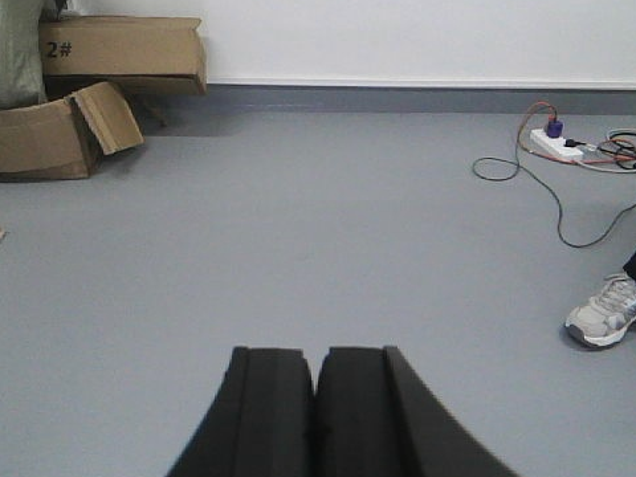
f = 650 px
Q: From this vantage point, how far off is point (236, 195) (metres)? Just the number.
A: 2.00
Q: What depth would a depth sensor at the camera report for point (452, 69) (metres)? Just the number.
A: 2.46
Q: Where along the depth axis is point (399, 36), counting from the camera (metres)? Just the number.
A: 2.38
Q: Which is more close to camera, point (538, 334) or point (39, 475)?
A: point (39, 475)
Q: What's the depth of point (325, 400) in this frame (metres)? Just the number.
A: 0.11
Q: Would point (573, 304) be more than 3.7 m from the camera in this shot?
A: No.
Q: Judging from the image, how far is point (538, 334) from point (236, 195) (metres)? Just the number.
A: 0.96
